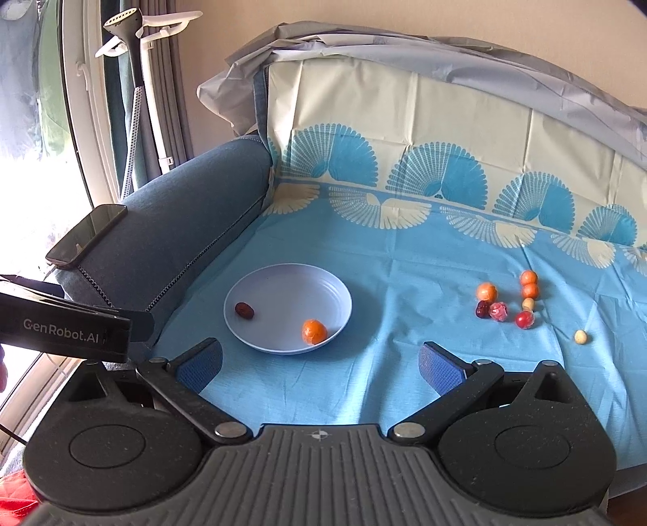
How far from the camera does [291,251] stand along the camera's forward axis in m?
0.60

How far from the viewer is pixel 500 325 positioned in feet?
1.41

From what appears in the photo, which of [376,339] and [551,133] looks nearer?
[376,339]

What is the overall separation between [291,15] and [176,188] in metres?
0.70

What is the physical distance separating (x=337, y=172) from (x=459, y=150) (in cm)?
32.4

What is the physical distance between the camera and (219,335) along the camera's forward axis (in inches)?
16.56

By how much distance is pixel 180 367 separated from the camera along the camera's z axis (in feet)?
0.31

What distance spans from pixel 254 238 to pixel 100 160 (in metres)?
0.86

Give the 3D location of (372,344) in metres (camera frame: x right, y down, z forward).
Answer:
(0.073, 0.102, 0.416)

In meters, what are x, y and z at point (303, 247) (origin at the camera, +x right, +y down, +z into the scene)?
(-0.035, -0.049, 0.614)

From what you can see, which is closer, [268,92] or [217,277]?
[217,277]

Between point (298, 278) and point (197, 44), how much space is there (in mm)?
987

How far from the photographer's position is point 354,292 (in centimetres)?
51.4

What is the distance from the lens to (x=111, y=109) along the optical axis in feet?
2.41

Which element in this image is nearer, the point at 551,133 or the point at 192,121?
the point at 551,133

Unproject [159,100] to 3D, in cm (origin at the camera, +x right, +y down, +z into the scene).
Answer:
(-52.1, -55.1, 76.3)

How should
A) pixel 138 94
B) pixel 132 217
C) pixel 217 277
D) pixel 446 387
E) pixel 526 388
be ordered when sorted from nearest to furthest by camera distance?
pixel 526 388, pixel 446 387, pixel 132 217, pixel 217 277, pixel 138 94

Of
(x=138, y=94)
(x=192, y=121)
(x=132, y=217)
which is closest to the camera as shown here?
(x=132, y=217)

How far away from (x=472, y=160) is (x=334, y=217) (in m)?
0.39

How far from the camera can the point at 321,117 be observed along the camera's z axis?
71.1cm

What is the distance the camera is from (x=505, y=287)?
19.62 inches

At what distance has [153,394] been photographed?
0.236 feet

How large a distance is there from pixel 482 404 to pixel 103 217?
1.744ft
